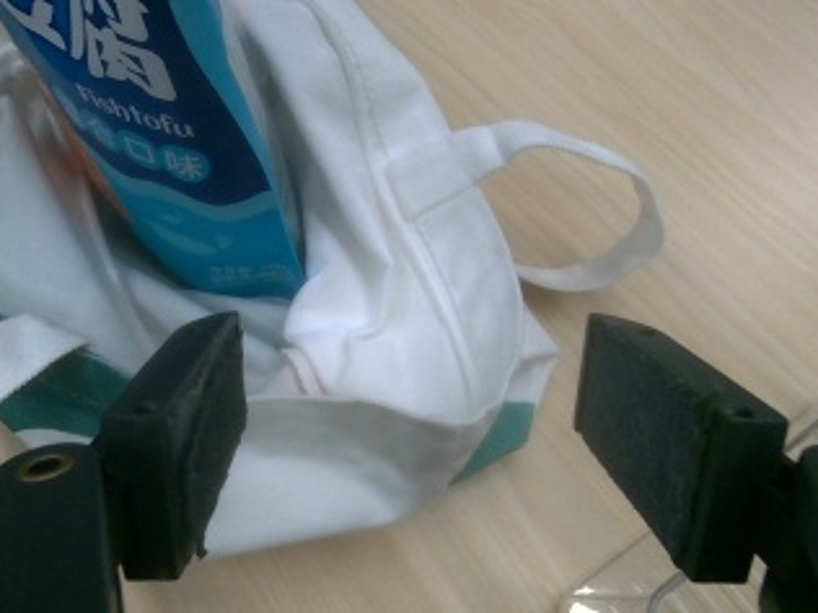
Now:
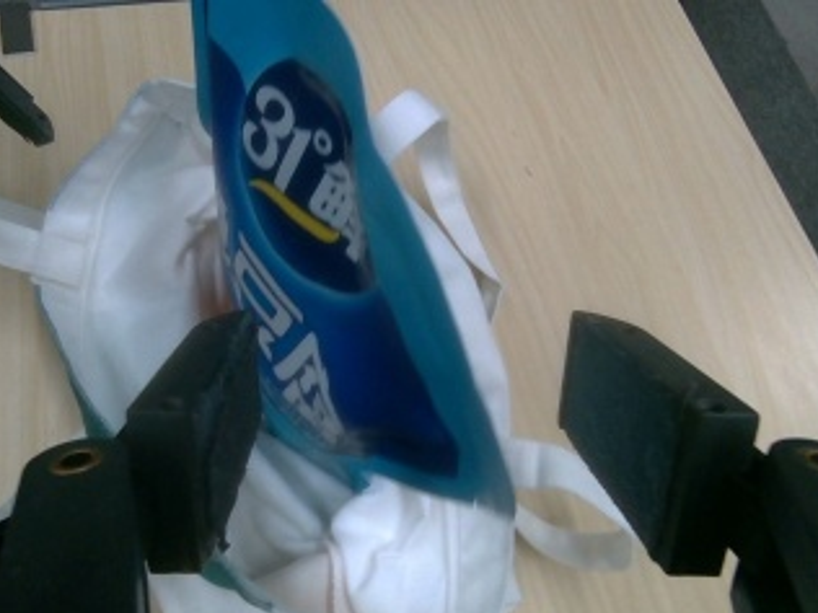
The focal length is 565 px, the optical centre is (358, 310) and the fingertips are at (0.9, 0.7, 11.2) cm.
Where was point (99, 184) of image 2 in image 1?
out of view
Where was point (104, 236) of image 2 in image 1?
out of view
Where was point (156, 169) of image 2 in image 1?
out of view
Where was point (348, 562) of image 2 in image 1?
[315, 358]
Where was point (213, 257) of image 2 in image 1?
[45, 111]
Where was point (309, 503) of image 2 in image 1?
[258, 337]
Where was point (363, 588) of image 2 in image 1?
[343, 375]
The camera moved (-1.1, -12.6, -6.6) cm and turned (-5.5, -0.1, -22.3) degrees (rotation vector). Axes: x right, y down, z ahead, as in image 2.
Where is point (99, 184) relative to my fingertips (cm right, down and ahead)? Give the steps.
Match in image 1: out of view, so can't triangulate
Depth by eye ≈ 30.2 cm
Right of the camera = (x − centre x) × depth ÷ focal length = (99 − 358) × 30.2 ÷ 565 = -13.8 cm
Down from the camera = (y − centre y) × depth ÷ focal length = (184 − 310) × 30.2 ÷ 565 = -6.7 cm
From the fingertips = (right, down, depth) − fingertips = (-13.8, -6.7, 30.2) − (0.9, 0.7, 11.2) = (-14.7, -7.4, 19.0) cm
Between the fingers? no
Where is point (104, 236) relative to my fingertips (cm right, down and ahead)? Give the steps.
Match in image 1: out of view, so can't triangulate
Depth by eye ≈ 30.4 cm
Right of the camera = (x − centre x) × depth ÷ focal length = (104 − 358) × 30.4 ÷ 565 = -13.7 cm
Down from the camera = (y − centre y) × depth ÷ focal length = (236 − 310) × 30.4 ÷ 565 = -4.0 cm
From the fingertips = (right, down, depth) − fingertips = (-13.7, -4.0, 30.4) − (0.9, 0.7, 11.2) = (-14.6, -4.7, 19.2) cm
Between the fingers? no
